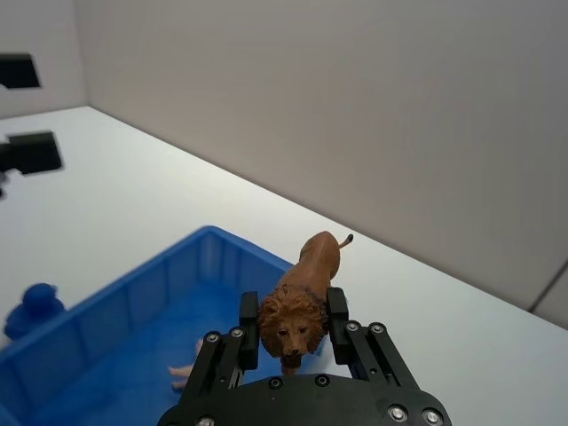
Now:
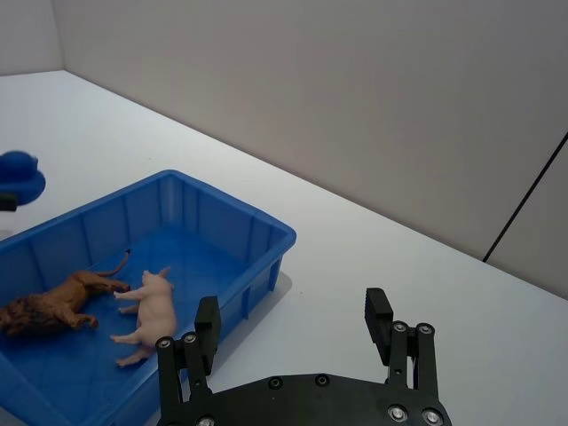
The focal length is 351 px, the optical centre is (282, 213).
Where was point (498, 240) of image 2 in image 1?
[546, 291]
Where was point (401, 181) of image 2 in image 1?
[440, 227]
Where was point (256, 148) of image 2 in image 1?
[284, 188]
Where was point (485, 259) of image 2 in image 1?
[530, 309]
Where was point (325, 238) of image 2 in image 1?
[364, 289]
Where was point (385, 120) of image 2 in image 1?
[424, 166]
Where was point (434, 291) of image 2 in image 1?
[484, 350]
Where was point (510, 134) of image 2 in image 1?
[561, 185]
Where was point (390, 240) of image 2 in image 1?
[430, 289]
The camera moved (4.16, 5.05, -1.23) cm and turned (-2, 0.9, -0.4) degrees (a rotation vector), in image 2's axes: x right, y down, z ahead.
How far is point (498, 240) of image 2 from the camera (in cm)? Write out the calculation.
In image 1: (546, 291)
Lens distortion: small
Corrected for the turn = (546, 291) rotated by (2, -0.9, 0.4) degrees = (535, 279)
Shift in y = 279 - 240 = 39 px
Pixels from centre = 279 - 213 = 66 px
Depth = (focal length * move down - pixels from centre * move ahead) / shift = (351 * 5.05 - 66 * (-1.23)) / 39 = (1772.55 - (-81.18)) / 39 = 1853.73 / 39 = 47.5 cm
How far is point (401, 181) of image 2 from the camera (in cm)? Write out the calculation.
In image 1: (440, 227)
Lens distortion: small
Corrected for the turn = (440, 227) rotated by (2, -0.9, 0.4) degrees = (433, 216)
Shift in y = 216 - 181 = 35 px
Pixels from centre = 216 - 213 = 3 px
Depth = (focal length * move down - pixels from centre * move ahead) / shift = (351 * 5.05 - 3 * (-1.23)) / 35 = (1772.55 - (-3.69)) / 35 = 1776.24 / 35 = 50.7 cm
